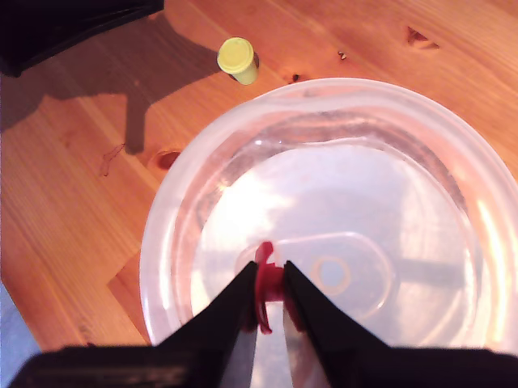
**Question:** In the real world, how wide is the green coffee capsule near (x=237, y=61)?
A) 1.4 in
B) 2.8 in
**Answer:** A

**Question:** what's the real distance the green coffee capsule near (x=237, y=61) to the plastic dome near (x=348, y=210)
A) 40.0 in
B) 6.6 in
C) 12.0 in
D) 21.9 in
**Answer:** B

